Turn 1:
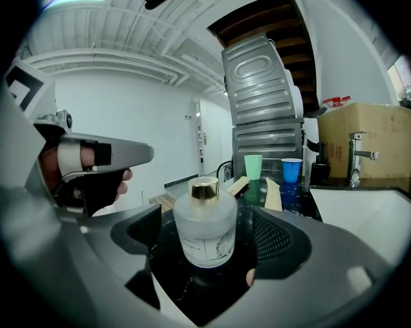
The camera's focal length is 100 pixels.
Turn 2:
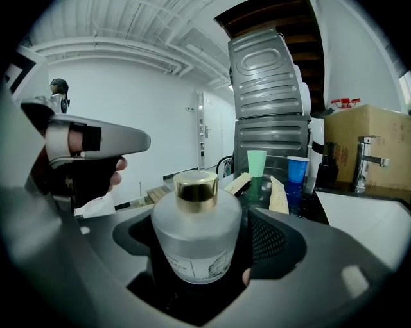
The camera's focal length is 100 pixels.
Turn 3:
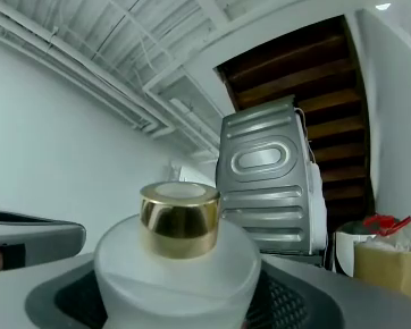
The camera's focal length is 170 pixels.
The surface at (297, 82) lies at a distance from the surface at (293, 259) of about 1.435 meters.
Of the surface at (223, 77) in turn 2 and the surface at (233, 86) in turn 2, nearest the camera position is the surface at (233, 86) in turn 2.
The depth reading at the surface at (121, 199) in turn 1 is 1.180 meters.
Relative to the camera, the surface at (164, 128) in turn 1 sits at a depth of 1.726 meters.
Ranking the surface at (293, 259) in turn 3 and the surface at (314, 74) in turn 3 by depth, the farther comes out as the surface at (314, 74) in turn 3.
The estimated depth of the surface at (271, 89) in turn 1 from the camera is 0.495 meters.
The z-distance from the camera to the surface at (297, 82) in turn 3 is 1.402 meters.
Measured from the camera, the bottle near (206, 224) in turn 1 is 0.066 meters away.
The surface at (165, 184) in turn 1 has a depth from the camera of 1.724 meters.
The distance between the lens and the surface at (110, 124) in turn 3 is 1.908 meters.
